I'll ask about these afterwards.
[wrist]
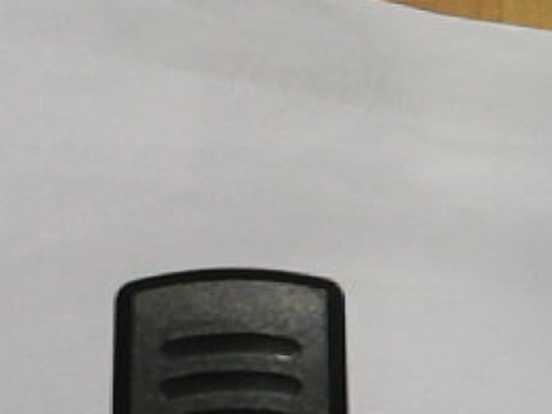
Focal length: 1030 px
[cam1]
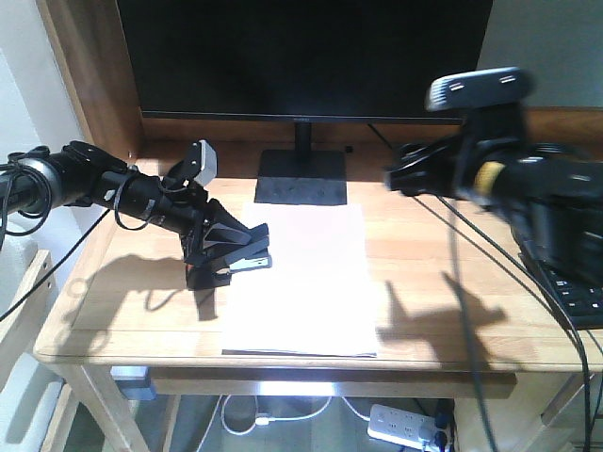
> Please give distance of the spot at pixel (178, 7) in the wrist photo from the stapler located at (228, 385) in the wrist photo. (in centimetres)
19.9cm
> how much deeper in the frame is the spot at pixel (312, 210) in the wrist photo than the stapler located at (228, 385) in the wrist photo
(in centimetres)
12.8cm
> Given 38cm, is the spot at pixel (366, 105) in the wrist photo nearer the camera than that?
Yep
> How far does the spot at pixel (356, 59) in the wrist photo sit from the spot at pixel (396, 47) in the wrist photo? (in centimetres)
1.3cm
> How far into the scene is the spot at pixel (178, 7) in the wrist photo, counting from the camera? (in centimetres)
31.7cm
